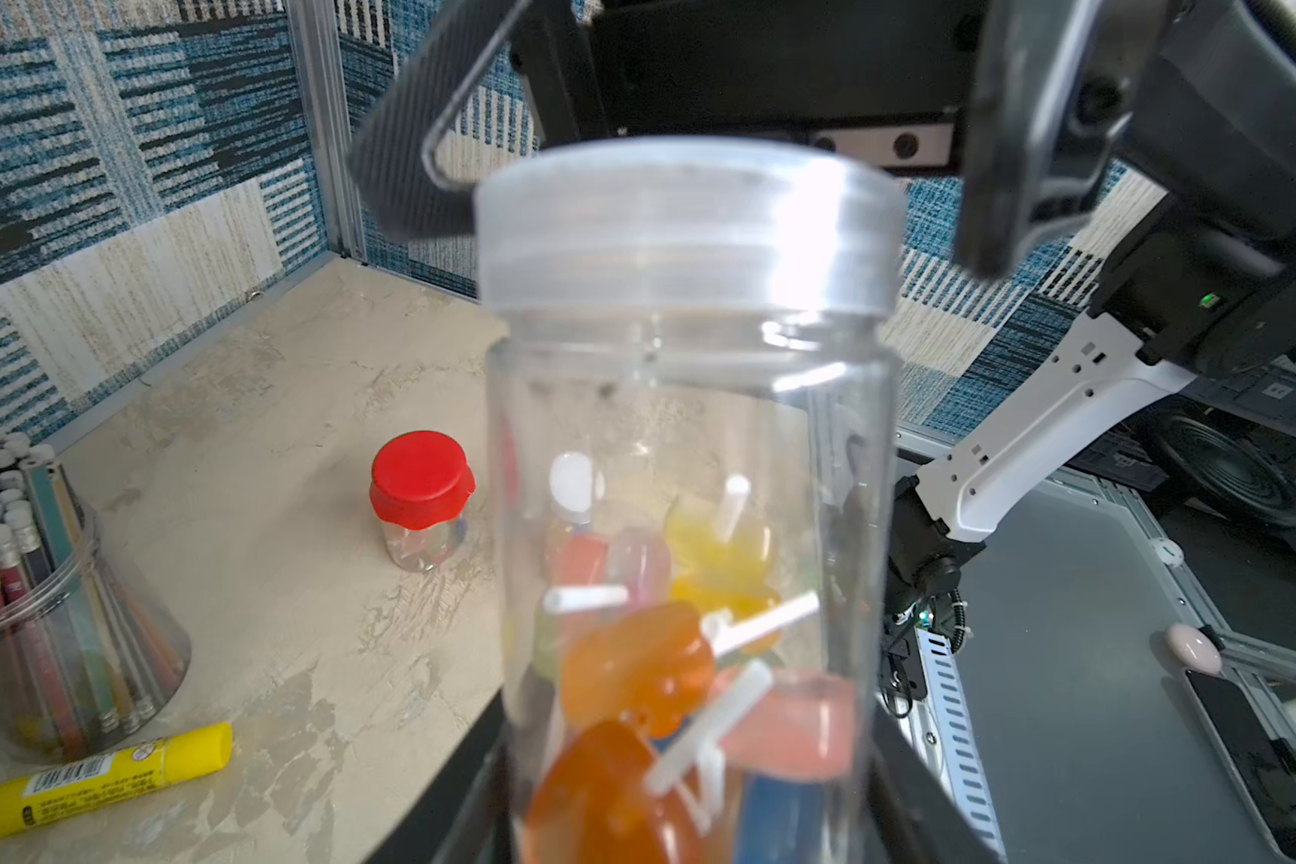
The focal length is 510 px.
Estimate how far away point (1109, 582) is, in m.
0.663
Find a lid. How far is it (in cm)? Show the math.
Position in the image: (421, 487)
Opposite edges: (403, 434), (434, 524)
Apparent span = √((434 − 403)² + (524 − 434)²) = 95 px
Physical span ≈ 7.0 cm
Distance = focal length × physical span ÷ apparent span = 510 × 7.0 ÷ 95 = 37.6 cm
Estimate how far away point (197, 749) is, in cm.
29.7
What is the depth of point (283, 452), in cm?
46.7
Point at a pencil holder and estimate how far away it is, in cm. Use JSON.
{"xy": [91, 647], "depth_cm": 26.2}
